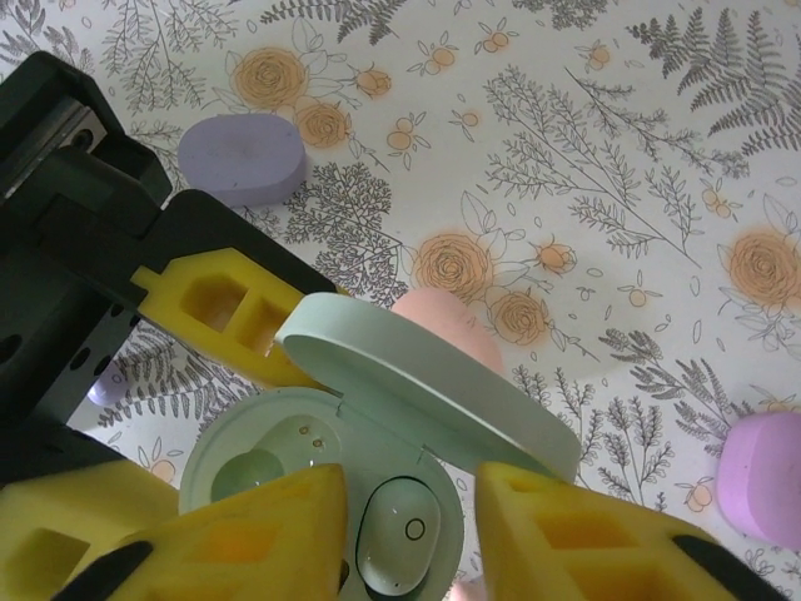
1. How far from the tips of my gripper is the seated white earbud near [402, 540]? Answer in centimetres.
around 1.1 cm
